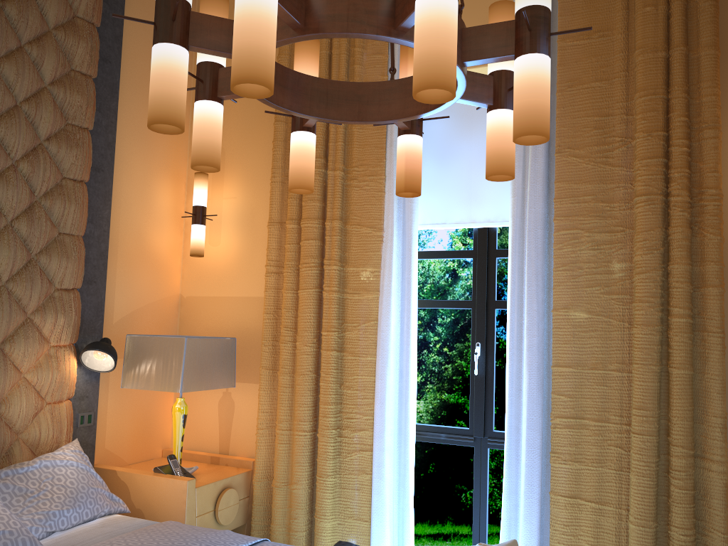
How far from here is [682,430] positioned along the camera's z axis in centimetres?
281

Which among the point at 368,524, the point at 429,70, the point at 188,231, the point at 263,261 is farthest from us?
the point at 188,231

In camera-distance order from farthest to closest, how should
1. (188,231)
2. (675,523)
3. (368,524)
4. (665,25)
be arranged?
(188,231), (368,524), (665,25), (675,523)

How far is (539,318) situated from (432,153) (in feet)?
4.23

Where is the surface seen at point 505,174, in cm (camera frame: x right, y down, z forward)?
(41, -33, 184)

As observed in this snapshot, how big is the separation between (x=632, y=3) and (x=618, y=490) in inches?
93.2

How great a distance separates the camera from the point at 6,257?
297 centimetres

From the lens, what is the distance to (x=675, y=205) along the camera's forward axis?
9.54 feet

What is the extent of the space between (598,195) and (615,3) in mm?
976

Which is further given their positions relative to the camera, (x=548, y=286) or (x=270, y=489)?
(x=270, y=489)

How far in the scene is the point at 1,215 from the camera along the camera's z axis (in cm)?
296

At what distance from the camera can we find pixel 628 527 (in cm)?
294

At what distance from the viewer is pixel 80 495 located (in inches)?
117

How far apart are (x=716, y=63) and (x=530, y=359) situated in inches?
64.0

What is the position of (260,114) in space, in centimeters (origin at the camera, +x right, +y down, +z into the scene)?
(-68, -113, 412)

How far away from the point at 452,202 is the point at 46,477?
259 cm

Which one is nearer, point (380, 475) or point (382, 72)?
point (380, 475)

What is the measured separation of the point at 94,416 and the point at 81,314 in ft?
1.89

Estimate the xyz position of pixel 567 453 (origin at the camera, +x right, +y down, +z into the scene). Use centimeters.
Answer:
(99, 81, 307)

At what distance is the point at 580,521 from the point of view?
3.03 m

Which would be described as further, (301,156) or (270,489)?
(270,489)

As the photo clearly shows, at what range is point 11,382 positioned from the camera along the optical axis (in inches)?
118

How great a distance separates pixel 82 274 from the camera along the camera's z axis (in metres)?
3.39
